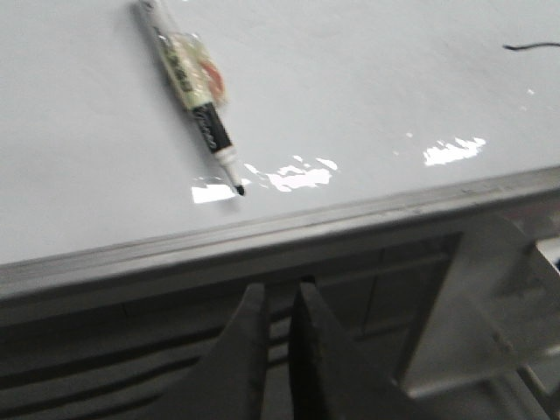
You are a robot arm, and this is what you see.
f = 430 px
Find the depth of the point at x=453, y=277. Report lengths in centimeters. 47.9 centimeters
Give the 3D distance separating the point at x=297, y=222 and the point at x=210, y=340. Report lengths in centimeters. 17.3 centimeters
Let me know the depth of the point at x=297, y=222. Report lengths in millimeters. 294 millimeters
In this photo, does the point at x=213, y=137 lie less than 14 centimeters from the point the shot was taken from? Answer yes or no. no
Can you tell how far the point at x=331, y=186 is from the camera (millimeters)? 301 millimeters
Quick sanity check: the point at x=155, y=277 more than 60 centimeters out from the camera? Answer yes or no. no
